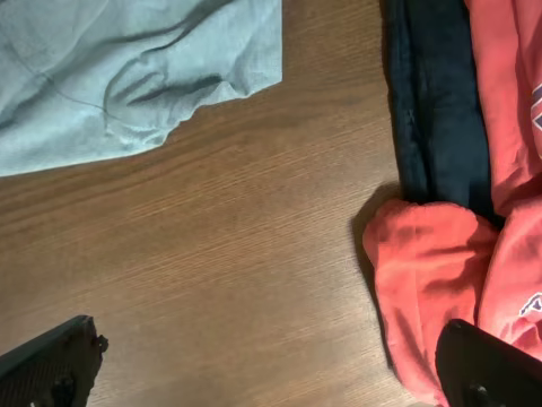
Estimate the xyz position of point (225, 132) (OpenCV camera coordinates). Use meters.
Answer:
(-0.037, -0.058, 0.298)

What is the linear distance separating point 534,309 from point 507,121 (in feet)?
0.50

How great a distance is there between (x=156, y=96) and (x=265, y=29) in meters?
0.10

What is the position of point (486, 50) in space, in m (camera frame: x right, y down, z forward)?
(0.166, -0.118, 0.281)

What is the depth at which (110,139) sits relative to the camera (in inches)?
11.47

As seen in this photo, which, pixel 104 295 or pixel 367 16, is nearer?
pixel 367 16

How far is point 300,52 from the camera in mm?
290

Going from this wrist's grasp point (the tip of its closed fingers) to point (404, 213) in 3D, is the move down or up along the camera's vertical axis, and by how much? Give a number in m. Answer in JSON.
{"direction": "up", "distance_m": 0.027}

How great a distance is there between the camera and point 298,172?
0.31m

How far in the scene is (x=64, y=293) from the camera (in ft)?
1.03

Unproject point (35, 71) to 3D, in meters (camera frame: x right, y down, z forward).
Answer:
(-0.182, -0.102, 0.279)

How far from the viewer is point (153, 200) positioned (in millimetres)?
305

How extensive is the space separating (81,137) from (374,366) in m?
0.33

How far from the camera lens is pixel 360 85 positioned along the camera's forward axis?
29.9 centimetres

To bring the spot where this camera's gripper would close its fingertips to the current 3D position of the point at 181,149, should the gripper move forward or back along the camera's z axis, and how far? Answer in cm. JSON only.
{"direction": "forward", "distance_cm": 20.3}

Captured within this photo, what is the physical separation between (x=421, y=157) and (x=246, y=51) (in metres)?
0.17

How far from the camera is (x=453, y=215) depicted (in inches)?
11.41

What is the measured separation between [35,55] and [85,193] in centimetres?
11.1

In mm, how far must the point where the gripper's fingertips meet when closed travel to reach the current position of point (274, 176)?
221

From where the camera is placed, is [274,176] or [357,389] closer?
[274,176]

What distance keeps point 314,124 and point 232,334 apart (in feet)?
0.65

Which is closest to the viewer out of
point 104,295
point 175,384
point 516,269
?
point 516,269

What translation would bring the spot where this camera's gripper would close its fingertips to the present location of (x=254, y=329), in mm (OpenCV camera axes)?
(-14, 80, 239)

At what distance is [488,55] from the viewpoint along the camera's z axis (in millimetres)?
282

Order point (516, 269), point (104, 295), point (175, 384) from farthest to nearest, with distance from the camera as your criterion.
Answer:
point (175, 384), point (104, 295), point (516, 269)

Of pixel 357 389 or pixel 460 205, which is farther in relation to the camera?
pixel 357 389

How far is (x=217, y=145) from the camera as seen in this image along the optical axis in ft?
0.98
